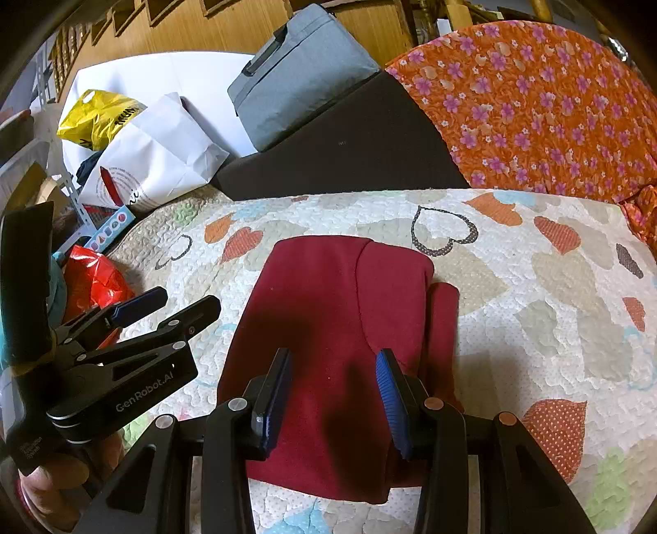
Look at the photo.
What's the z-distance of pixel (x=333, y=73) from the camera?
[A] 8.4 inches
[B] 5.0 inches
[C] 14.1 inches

[C]

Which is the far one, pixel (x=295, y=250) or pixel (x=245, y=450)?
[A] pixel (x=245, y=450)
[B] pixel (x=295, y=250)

[B]

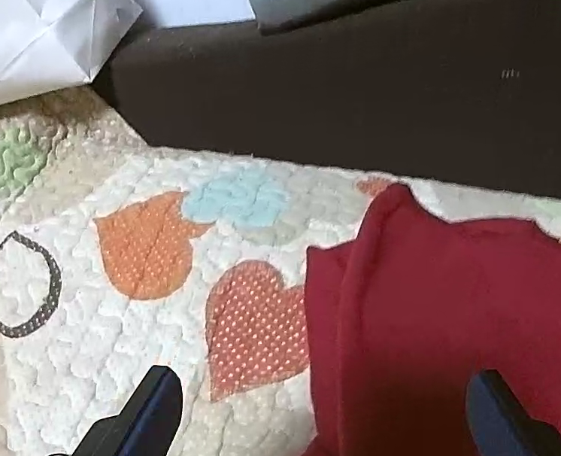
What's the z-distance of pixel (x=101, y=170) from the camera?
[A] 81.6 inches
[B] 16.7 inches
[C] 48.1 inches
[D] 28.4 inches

[B]

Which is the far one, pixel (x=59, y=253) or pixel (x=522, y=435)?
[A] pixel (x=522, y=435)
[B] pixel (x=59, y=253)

[B]

